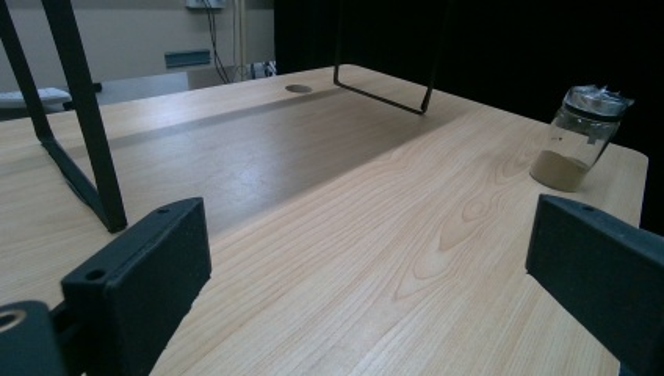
foil-capped jar (x, y): (x=581, y=137)
can see the shelf leg: yes
the surface at (x=79, y=240) observed depth: 0.261 metres
